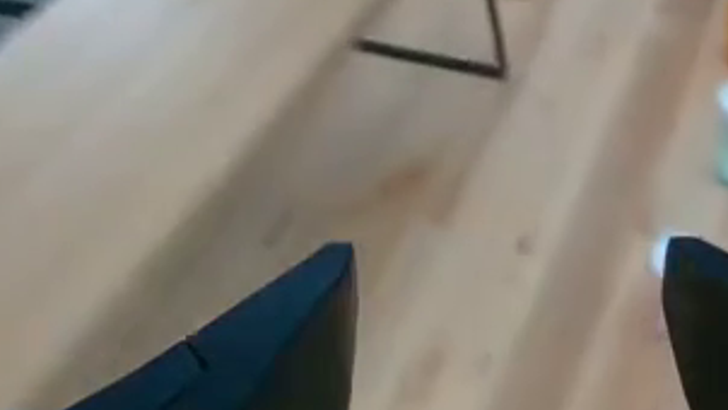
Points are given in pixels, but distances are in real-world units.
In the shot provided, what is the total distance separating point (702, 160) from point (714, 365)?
0.408 m

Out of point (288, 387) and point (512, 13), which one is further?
point (512, 13)

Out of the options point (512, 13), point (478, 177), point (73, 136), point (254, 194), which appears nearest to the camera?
point (73, 136)

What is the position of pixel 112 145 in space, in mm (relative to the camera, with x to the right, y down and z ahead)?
(-114, -28, 367)

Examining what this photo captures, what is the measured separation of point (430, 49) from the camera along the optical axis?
0.586 m

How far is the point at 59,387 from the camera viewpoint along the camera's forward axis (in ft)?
0.978

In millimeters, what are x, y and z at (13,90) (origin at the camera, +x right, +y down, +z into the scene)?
(-179, -60, 414)

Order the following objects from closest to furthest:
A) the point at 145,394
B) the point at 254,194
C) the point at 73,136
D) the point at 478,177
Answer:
the point at 145,394
the point at 73,136
the point at 478,177
the point at 254,194

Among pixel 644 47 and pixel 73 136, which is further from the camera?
pixel 644 47

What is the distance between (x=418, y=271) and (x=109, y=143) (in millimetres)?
188

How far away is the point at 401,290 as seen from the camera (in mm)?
457

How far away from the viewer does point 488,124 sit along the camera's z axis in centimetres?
52.2

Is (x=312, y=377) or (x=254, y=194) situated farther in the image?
(x=254, y=194)

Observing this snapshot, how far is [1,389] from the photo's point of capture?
0.967 ft

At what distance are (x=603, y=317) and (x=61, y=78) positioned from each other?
309mm

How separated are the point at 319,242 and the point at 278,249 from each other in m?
0.026

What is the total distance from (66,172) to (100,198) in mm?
29

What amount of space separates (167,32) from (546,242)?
24.0 centimetres

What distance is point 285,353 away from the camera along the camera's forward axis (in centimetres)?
7.6

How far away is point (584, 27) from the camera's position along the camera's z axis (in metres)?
0.558

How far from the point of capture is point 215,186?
33.8 cm

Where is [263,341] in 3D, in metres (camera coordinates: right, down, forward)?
(-0.009, 0.013, 0.077)

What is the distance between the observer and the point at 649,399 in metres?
0.379
